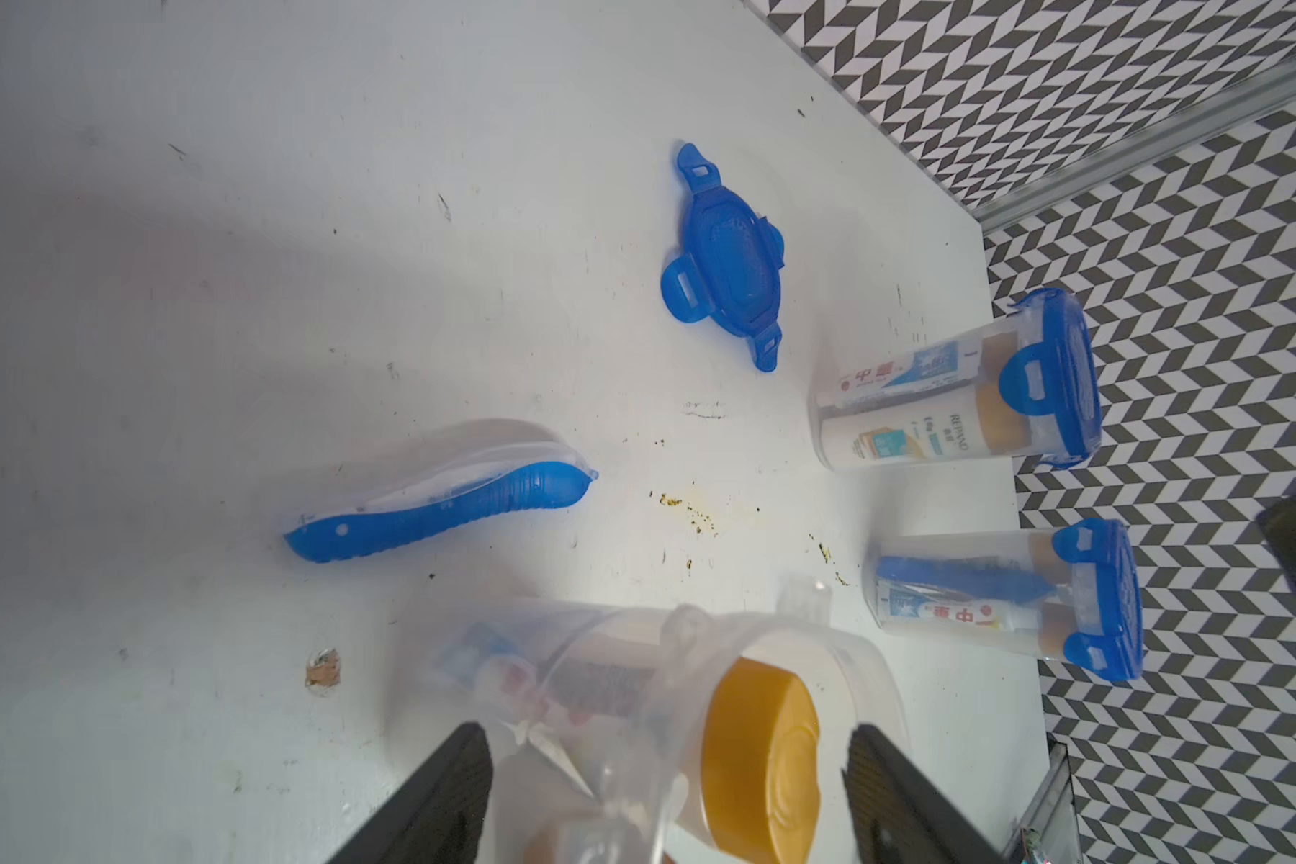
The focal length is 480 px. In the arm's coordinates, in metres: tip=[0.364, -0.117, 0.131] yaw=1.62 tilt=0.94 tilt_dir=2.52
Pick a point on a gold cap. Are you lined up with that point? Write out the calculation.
Gold cap: pixel (758, 754)
Spot straight below the gripper: (449, 660)
Offset right in the image ~ 0.022 m
Offset up in the image ~ -0.004 m
Image right, in the arm's axes = (cos(yaw), sin(yaw)) = (cos(1.62), sin(1.62)) = (-0.049, 0.999)
Image up, in the arm's axes = (-sin(yaw), cos(yaw)) = (-0.999, -0.049)
Move = offset right * image right + offset up * image up = 0.022 * (-0.049, 0.999) + (-0.004) * (-0.999, -0.049) = (0.003, 0.022) m
Goal = tip + move = (0.364, -0.117) + (0.003, 0.022) = (0.367, -0.095) m
Length of the move = sqrt(0.003**2 + 0.022**2) = 0.022 m
Lined up (within 0.02 m)? 0.022 >= 0.02, so no
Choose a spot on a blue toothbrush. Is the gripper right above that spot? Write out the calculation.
Blue toothbrush: pixel (437, 506)
Spot straight below the gripper: (449, 660)
Offset right in the image ~ -0.012 m
Offset up in the image ~ 0.052 m
Image right, in the arm's axes = (cos(yaw), sin(yaw)) = (cos(1.62), sin(1.62)) = (-0.049, 0.999)
Image up, in the arm's axes = (-sin(yaw), cos(yaw)) = (-0.999, -0.049)
Move = offset right * image right + offset up * image up = -0.012 * (-0.049, 0.999) + 0.052 * (-0.999, -0.049) = (-0.051, -0.015) m
Goal = tip + move = (0.364, -0.117) + (-0.051, -0.015) = (0.313, -0.132) m
Length of the move = sqrt((-0.051)**2 + (-0.015)**2) = 0.053 m
Lined up (within 0.02 m)? 0.053 >= 0.02, so no
